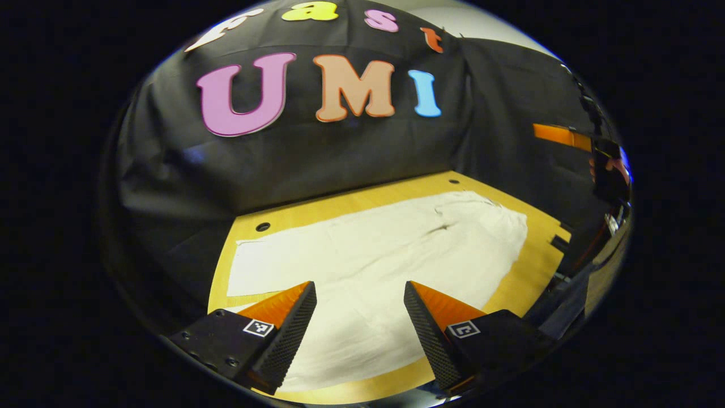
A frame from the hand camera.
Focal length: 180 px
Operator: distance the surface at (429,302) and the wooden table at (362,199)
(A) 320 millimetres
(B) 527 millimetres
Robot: B
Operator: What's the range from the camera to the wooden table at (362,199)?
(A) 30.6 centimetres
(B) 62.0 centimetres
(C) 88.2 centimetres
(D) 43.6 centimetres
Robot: B
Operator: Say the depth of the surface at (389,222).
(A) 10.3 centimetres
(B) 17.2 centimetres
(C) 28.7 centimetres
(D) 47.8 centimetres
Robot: D
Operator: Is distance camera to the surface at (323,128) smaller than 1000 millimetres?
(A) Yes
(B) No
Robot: A
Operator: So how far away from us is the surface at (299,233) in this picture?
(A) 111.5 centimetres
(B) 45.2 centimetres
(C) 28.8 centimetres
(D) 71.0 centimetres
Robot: B
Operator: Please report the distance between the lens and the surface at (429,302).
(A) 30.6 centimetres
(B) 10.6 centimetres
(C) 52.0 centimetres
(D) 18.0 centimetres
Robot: B
